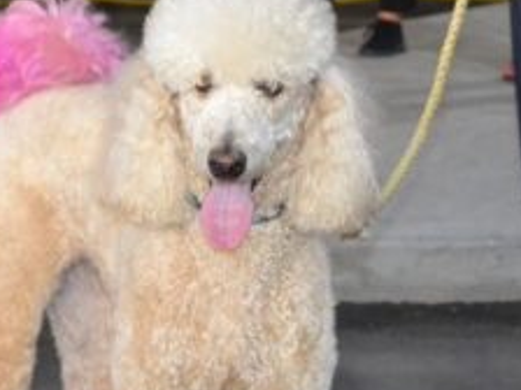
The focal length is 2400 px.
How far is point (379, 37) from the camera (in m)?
9.992
